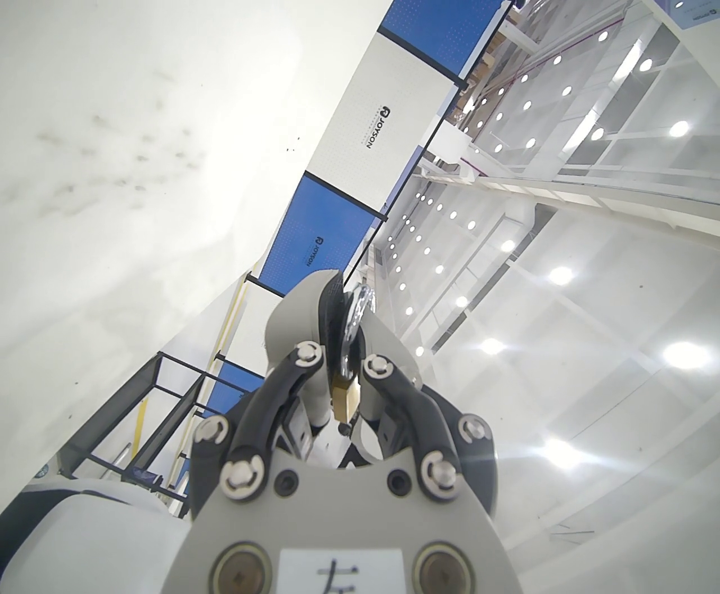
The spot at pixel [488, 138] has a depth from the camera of 9.84 metres.
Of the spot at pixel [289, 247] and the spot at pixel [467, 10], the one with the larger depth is the spot at pixel [289, 247].
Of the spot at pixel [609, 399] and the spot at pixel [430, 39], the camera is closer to the spot at pixel [430, 39].
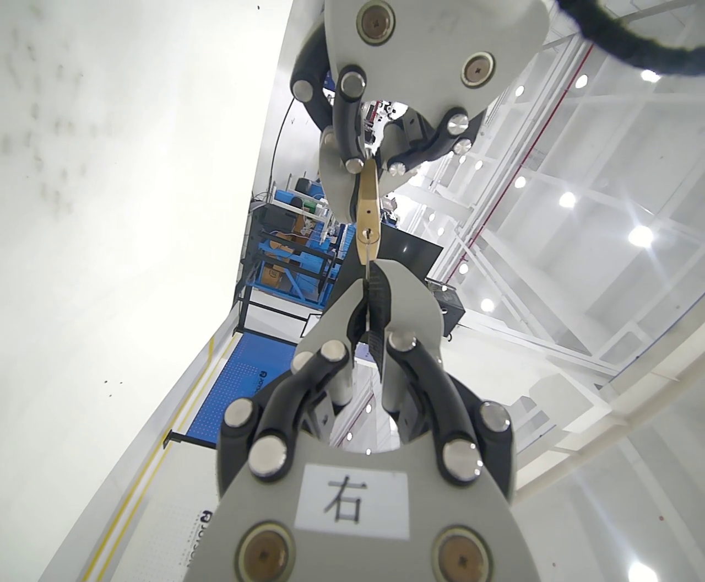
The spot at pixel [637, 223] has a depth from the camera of 3.51 metres.
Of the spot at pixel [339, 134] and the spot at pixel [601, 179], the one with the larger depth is the spot at pixel [601, 179].
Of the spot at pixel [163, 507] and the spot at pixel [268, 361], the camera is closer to the spot at pixel [163, 507].
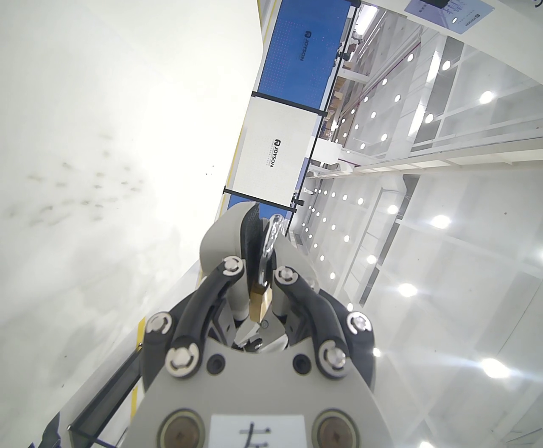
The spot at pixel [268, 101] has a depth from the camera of 2.83 metres.
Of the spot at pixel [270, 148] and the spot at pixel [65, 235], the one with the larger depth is the spot at pixel [270, 148].
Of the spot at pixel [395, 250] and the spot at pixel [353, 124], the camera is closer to the spot at pixel [395, 250].
